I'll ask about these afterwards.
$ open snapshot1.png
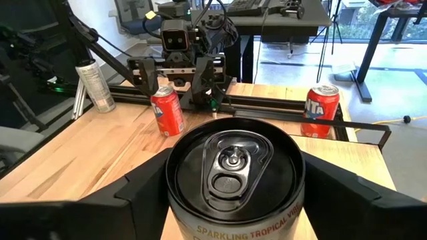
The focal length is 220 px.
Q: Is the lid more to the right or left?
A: Right
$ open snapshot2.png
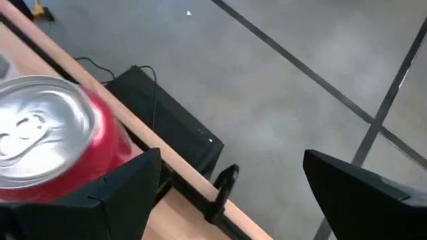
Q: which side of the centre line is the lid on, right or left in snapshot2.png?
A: Left
